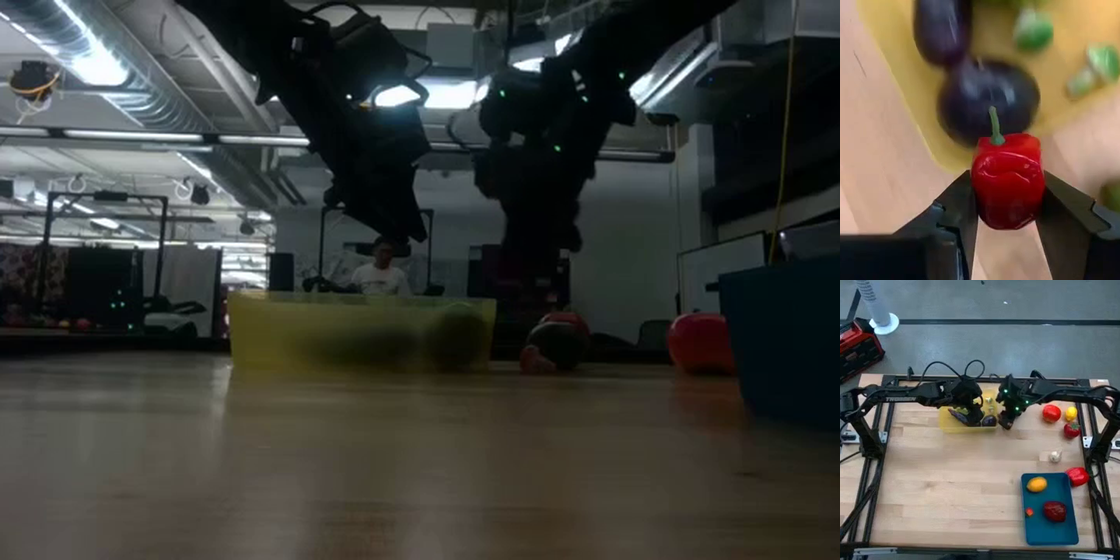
The camera depth at the small red pepper at 1007,179 is 9 cm.
Judging by eye, pixel 1039,54 is 20 cm from the camera.
A straight line from the small red pepper at 1007,179 to pixel 1107,95 would be 13 cm long.
In this image, the depth of pixel 1090,114 is roughly 19 cm.
